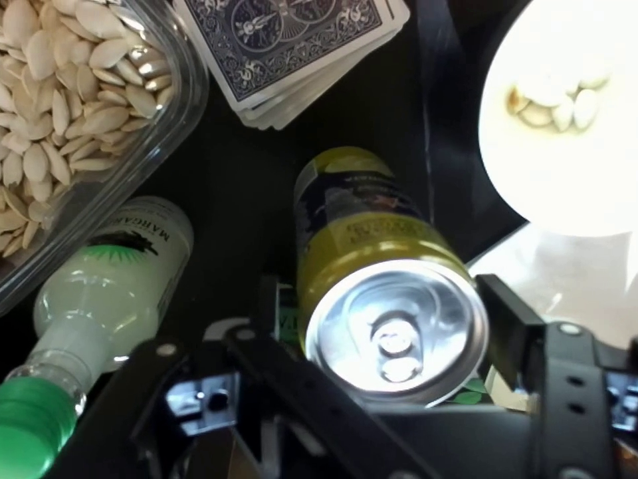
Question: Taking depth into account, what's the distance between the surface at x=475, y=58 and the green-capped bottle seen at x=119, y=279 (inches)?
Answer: 8.0 inches

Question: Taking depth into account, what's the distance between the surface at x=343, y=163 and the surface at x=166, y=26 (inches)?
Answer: 3.8 inches

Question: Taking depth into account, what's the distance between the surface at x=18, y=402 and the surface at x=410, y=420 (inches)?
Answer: 4.3 inches

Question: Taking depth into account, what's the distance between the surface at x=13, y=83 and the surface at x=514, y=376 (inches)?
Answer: 8.5 inches

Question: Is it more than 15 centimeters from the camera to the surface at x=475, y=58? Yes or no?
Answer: Yes

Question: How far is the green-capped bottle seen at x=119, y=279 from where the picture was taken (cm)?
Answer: 18.8 centimeters

